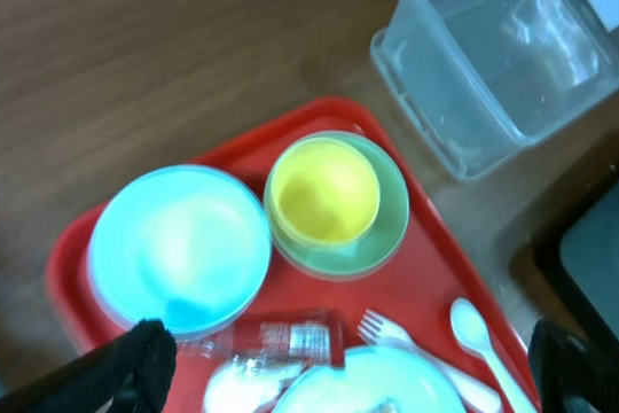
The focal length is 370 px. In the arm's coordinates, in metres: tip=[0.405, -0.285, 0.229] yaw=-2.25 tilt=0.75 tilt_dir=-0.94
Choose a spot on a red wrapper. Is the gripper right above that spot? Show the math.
Red wrapper: pixel (289, 337)
Spot straight below the gripper: (286, 317)
Error right in the image ≈ 0.003 m
Error up in the image ≈ -0.015 m
Image right, in the arm's axes = (cos(yaw), sin(yaw)) = (cos(-2.25), sin(-2.25)) = (-0.628, -0.778)
Image up, in the arm's axes = (-sin(yaw), cos(yaw)) = (0.778, -0.628)
Move = error right · image right + error up · image up = 0.003 · (-0.628, -0.778) + (-0.015) · (0.778, -0.628) = (-0.014, 0.007) m
Target = tip + move = (0.405, -0.285) + (-0.014, 0.007) = (0.391, -0.278) m
Length of the move = √((-0.014)² + 0.007²) = 0.016 m
Lined up (within 0.02 m)? 0.016 < 0.02, so yes
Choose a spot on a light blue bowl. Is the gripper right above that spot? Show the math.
Light blue bowl: pixel (180, 248)
Spot straight below the gripper: (286, 317)
Error right in the image ≈ -0.083 m
Error up in the image ≈ 0.050 m
Image right, in the arm's axes = (cos(yaw), sin(yaw)) = (cos(-2.25), sin(-2.25)) = (-0.628, -0.778)
Image up, in the arm's axes = (-sin(yaw), cos(yaw)) = (0.778, -0.628)
Move = error right · image right + error up · image up = -0.083 · (-0.628, -0.778) + 0.050 · (0.778, -0.628) = (0.091, 0.033) m
Target = tip + move = (0.405, -0.285) + (0.091, 0.033) = (0.496, -0.252) m
Length of the move = √(0.091² + 0.033²) = 0.097 m
Lined up (within 0.02 m)? 0.097 ≥ 0.02, so no
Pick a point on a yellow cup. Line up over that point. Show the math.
Yellow cup: pixel (323, 192)
Spot straight below the gripper: (286, 317)
Error right in the image ≈ 0.025 m
Error up in the image ≈ 0.103 m
Image right, in the arm's axes = (cos(yaw), sin(yaw)) = (cos(-2.25), sin(-2.25)) = (-0.628, -0.778)
Image up, in the arm's axes = (-sin(yaw), cos(yaw)) = (0.778, -0.628)
Move = error right · image right + error up · image up = 0.025 · (-0.628, -0.778) + 0.103 · (0.778, -0.628) = (0.064, -0.084) m
Target = tip + move = (0.405, -0.285) + (0.064, -0.084) = (0.469, -0.369) m
Length of the move = √(0.064² + (-0.084)²) = 0.106 m
Lined up before the move (within 0.02 m)? 0.106 ≥ 0.02, so no
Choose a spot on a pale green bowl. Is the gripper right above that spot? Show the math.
Pale green bowl: pixel (381, 248)
Spot straight below the gripper: (286, 317)
Error right in the image ≈ 0.071 m
Error up in the image ≈ 0.055 m
Image right, in the arm's axes = (cos(yaw), sin(yaw)) = (cos(-2.25), sin(-2.25)) = (-0.628, -0.778)
Image up, in the arm's axes = (-sin(yaw), cos(yaw)) = (0.778, -0.628)
Move = error right · image right + error up · image up = 0.071 · (-0.628, -0.778) + 0.055 · (0.778, -0.628) = (-0.002, -0.090) m
Target = tip + move = (0.405, -0.285) + (-0.002, -0.090) = (0.403, -0.375) m
Length of the move = √((-0.002)² + (-0.090)²) = 0.090 m
Lined up (within 0.02 m)? 0.090 ≥ 0.02, so no
